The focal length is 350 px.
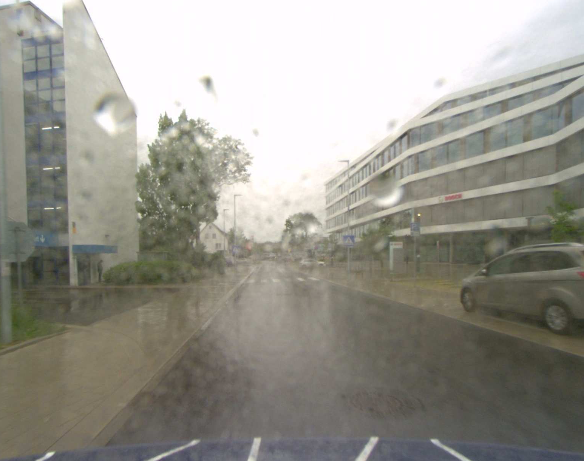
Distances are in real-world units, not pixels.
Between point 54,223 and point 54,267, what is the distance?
566 cm

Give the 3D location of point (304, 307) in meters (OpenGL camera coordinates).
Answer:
(0.33, -2.63, -11.52)

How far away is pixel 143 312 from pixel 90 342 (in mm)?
4172

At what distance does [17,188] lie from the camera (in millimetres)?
23241

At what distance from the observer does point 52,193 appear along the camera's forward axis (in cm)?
2645

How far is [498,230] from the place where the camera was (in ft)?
174

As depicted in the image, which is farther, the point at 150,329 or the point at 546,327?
the point at 150,329

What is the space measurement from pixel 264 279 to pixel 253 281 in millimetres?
1145

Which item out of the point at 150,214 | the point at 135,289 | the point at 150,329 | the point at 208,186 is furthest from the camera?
the point at 208,186

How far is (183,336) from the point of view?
24.3ft

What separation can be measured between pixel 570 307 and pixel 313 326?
480 centimetres

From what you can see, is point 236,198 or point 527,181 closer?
point 236,198

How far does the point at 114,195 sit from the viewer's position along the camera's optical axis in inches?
1185

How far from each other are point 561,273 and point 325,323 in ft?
15.5

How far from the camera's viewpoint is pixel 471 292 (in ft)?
30.6

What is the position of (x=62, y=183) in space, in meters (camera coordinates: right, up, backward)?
(-19.47, 3.92, -27.70)

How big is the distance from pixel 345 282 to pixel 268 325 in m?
13.9

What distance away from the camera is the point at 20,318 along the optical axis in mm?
6536

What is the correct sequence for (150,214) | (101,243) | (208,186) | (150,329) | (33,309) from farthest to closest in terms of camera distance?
(208,186) > (150,214) > (101,243) > (150,329) > (33,309)

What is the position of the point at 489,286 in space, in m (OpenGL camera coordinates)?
(4.56, -1.36, -8.56)

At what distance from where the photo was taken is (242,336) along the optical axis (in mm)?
7440

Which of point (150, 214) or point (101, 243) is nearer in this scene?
point (101, 243)

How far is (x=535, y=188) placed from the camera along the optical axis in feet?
139
